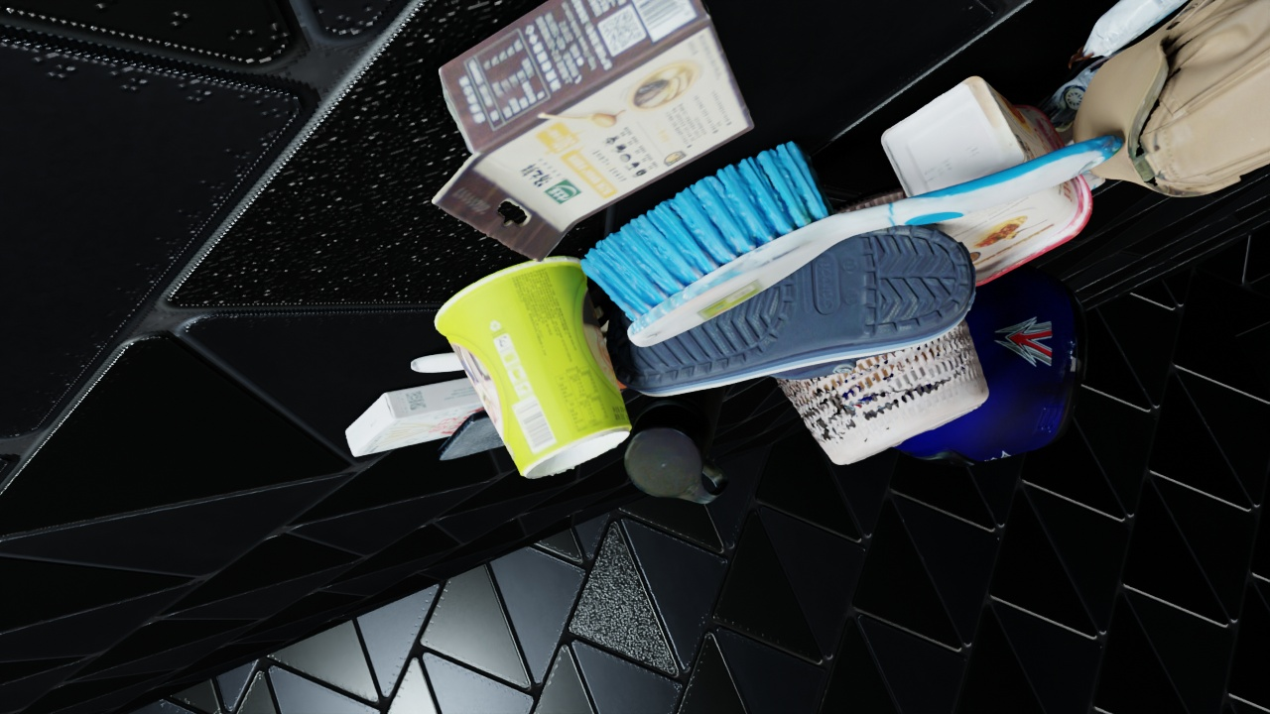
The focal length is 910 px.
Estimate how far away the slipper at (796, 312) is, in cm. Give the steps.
Edges: (611, 359), (973, 268)
Physical size across the line of sight ≈ 26.3 cm
Apparent size = sqrt((973 - 611)^2 + (359 - 268)^2) = 373 px
Depth = focal length * physical size / apparent size = 910 * 26.3 / 373 = 64.2 cm
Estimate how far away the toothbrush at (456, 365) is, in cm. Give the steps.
Edges: (409, 366), (608, 354)
Physical size across the line of sight ≈ 15.0 cm
Apparent size = sqrt((608 - 409)^2 + (366 - 354)^2) = 199 px
Depth = focal length * physical size / apparent size = 910 * 15.0 / 199 = 68.6 cm
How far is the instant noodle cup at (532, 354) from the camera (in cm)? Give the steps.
Edges: (494, 272), (583, 463)
Physical size across the line of sight ≈ 14.3 cm
Apparent size = sqrt((583 - 494)^2 + (463 - 272)^2) = 211 px
Depth = focal length * physical size / apparent size = 910 * 14.3 / 211 = 61.7 cm
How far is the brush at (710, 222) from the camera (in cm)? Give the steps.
Edges: (630, 331), (1117, 137)
Physical size across the line of sight ≈ 32.6 cm
Apparent size = sqrt((1117 - 630)^2 + (331 - 137)^2) = 524 px
Depth = focal length * physical size / apparent size = 910 * 32.6 / 524 = 56.6 cm
